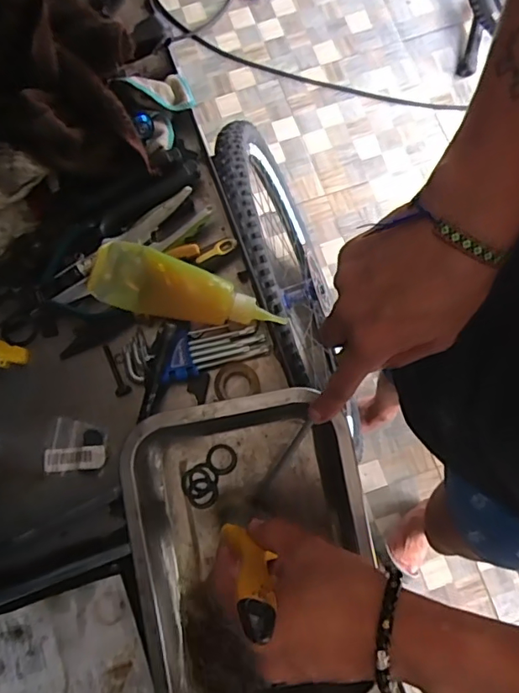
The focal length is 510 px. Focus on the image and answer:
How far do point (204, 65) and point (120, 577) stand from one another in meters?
1.51

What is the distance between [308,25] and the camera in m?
1.58

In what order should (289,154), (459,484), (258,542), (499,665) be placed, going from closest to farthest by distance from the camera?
(499,665)
(258,542)
(459,484)
(289,154)

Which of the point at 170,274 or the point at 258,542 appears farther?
the point at 170,274

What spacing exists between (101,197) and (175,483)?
0.29 meters

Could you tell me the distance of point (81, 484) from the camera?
46.4 cm

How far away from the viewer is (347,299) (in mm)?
327

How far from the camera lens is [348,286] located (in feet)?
1.07

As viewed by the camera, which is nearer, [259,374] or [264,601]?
[264,601]

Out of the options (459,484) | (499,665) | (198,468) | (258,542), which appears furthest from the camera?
(459,484)

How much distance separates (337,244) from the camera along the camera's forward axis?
1.46 metres

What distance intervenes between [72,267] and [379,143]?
1.27 m

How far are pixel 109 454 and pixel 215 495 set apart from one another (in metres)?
0.10

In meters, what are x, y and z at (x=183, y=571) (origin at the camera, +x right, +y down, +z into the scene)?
(-0.066, 0.194, 0.444)

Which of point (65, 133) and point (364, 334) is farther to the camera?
point (65, 133)

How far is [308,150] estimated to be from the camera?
1.51 m

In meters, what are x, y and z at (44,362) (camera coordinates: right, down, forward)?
(-0.206, 0.015, 0.492)

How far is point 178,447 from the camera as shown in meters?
0.45

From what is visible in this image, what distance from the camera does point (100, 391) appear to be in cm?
48.1

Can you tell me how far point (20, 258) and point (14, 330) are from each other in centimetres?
7.3

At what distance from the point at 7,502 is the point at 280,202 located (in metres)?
0.97

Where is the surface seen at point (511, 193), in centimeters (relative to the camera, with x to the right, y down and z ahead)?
(13.7, -8.3, 28.0)

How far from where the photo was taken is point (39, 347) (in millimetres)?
494
